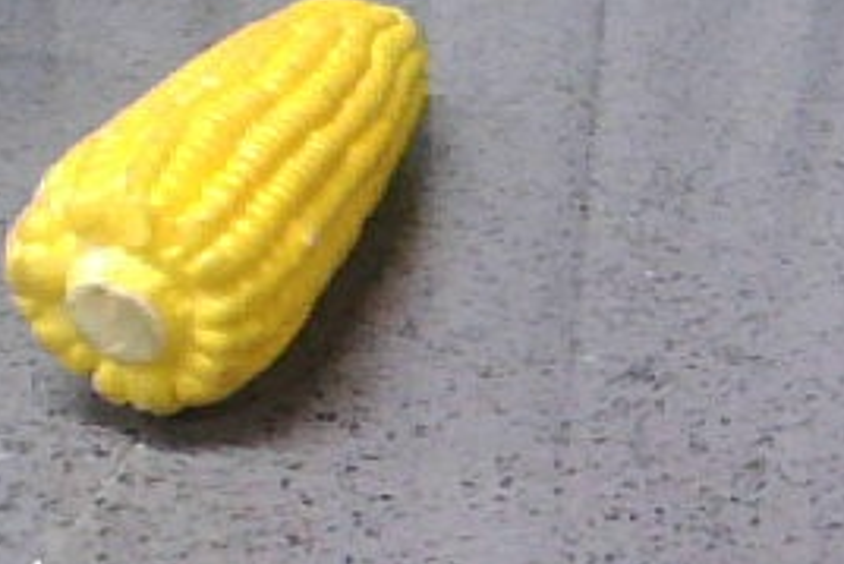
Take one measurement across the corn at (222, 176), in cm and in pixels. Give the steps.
Actual size ≈ 4.8 cm
Edge pixels: (144, 98), (326, 281)
Apparent size = √((326 - 144)² + (281 - 98)²) = 258 px
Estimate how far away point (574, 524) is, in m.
0.27
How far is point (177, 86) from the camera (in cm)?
30.0
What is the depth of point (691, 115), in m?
0.44
